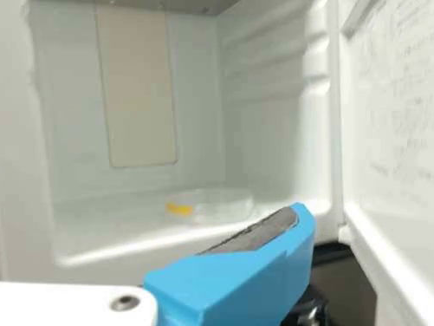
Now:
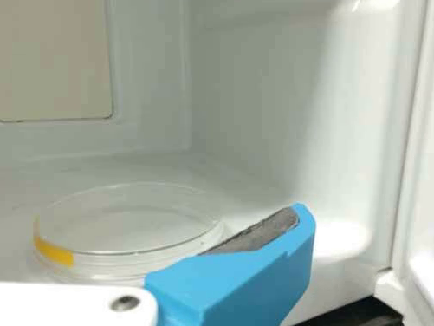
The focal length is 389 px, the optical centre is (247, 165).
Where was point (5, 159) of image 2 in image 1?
[116, 192]
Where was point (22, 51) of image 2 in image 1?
[127, 127]
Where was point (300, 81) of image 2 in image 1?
[289, 130]
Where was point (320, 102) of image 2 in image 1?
[300, 140]
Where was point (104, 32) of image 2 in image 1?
[172, 111]
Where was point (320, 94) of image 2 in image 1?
[299, 136]
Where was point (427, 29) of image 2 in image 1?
[341, 102]
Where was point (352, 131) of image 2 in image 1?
[315, 152]
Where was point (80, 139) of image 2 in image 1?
[159, 177]
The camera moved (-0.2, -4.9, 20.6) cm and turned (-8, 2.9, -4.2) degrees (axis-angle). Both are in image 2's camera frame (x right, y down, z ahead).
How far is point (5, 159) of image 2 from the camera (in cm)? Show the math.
Same point in image 1: (116, 192)
Lens distortion: small
With the camera's turn undone = (116, 192) rotated by (8, -2.9, 4.2) degrees = (94, 127)
Shift in x = 94 − 5 = 89 px
Pixels from centre = 94 − 247 = -153 px
Depth = (focal length × move right − pixels from centre × move ahead) ÷ shift = (389 × (-0.2) − (-153) × 20.6) ÷ 89 = (-77.8 − (-3151.8)) ÷ 89 = 3074 ÷ 89 = 34.5 cm
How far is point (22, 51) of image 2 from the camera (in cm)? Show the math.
Same point in image 1: (127, 127)
Lens distortion: small
With the camera's turn undone = (127, 127) rotated by (8, -2.9, 4.2) degrees = (107, 60)
Shift in x = 107 − 22 = 85 px
Pixels from centre = 107 − 247 = -140 px
Depth = (focal length × move right − pixels from centre × move ahead) ÷ shift = (389 × (-0.2) − (-140) × 20.6) ÷ 85 = (-77.8 − (-2884)) ÷ 85 = 2806.2 ÷ 85 = 33.0 cm
